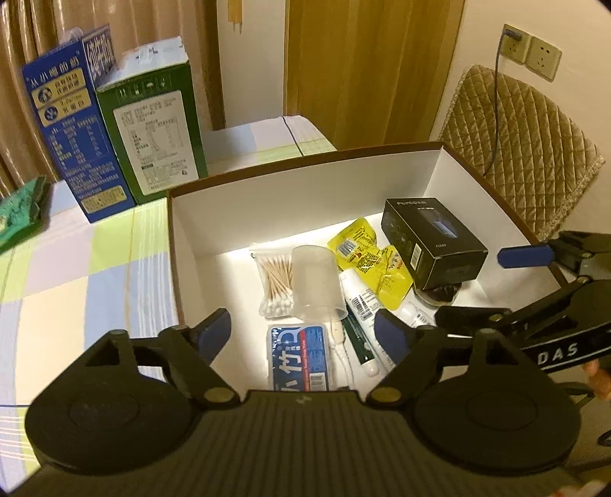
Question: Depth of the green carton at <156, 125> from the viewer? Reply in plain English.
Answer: The green carton at <156, 125> is at a depth of 0.314 meters.

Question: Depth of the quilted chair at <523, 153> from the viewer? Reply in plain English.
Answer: The quilted chair at <523, 153> is at a depth of 0.482 meters.

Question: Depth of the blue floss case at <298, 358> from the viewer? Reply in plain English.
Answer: The blue floss case at <298, 358> is at a depth of 0.240 meters.

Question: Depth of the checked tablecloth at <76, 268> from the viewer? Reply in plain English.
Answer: The checked tablecloth at <76, 268> is at a depth of 0.314 meters.

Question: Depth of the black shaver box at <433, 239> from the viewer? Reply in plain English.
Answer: The black shaver box at <433, 239> is at a depth of 0.277 meters.

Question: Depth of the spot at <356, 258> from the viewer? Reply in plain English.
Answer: The spot at <356, 258> is at a depth of 0.325 meters.

